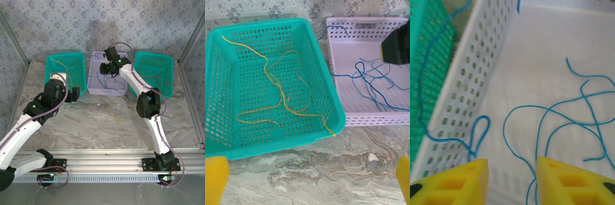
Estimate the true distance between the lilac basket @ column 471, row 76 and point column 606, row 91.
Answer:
They're about 16.7 centimetres apart.
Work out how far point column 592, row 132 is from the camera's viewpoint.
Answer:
Estimated at 20.3 centimetres.
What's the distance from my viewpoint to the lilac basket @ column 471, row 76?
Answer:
It's 20.5 centimetres away.
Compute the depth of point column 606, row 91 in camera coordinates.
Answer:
Looks like 20.7 centimetres.
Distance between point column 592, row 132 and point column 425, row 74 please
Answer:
Somewhere around 21.7 centimetres.
